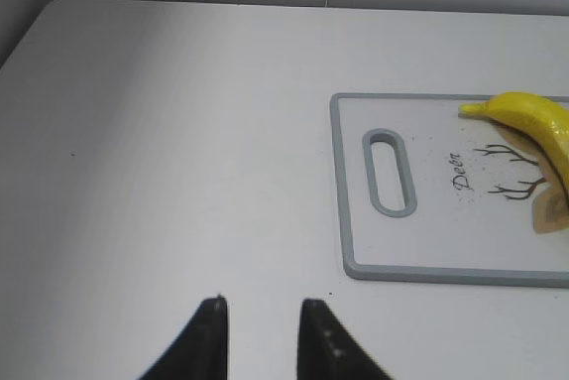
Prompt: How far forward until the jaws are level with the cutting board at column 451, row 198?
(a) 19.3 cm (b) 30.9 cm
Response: b

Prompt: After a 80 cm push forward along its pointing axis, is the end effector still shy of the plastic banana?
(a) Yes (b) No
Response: b

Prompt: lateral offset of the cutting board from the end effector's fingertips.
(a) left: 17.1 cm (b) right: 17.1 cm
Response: b

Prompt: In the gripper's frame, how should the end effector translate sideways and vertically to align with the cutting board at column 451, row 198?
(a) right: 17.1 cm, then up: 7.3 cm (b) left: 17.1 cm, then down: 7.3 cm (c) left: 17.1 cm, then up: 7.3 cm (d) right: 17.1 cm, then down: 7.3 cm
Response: d

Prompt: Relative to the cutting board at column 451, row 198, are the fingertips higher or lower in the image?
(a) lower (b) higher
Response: a

